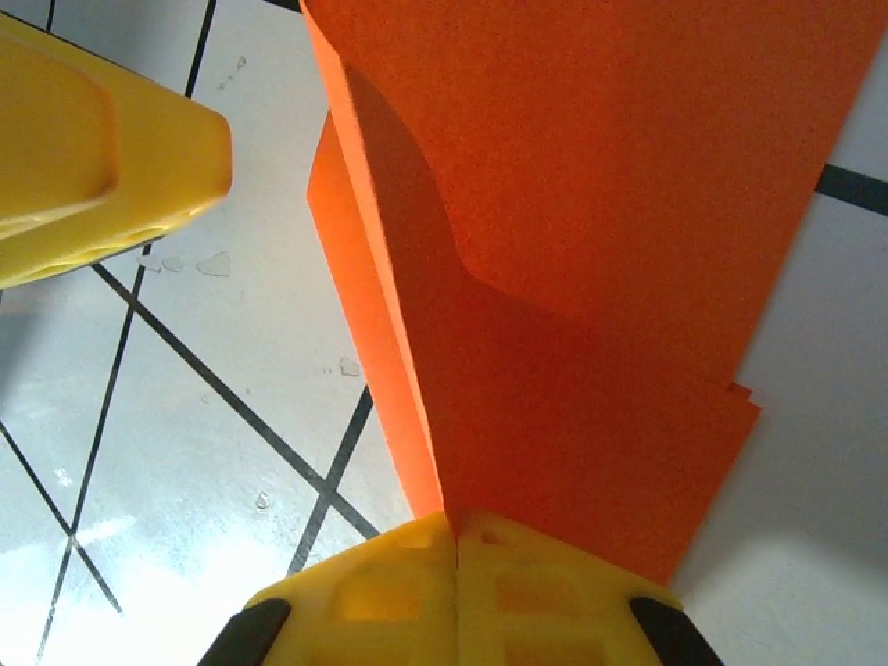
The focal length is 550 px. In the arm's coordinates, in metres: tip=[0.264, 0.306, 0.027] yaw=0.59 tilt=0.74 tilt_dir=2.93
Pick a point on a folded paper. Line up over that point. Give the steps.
Folded paper: pixel (582, 278)
Spot straight below the gripper: (498, 518)
Error right in the picture ≈ 0.020 m
Error up in the picture ≈ 0.044 m
Picture right, in the arm's axes = (cos(yaw), sin(yaw)) = (cos(0.59), sin(0.59)) = (0.831, 0.556)
Picture up, in the arm's axes = (-sin(yaw), cos(yaw)) = (-0.556, 0.831)
Move = error right * picture right + error up * picture up = 0.020 * (0.831, 0.556) + 0.044 * (-0.556, 0.831) = (-0.008, 0.048) m
Goal = tip + move = (0.264, 0.306) + (-0.008, 0.048) = (0.256, 0.354) m
Length of the move = sqrt((-0.008)^2 + 0.048^2) = 0.049 m
Lined up before moving (within 0.02 m)? 0.049 >= 0.02, so no
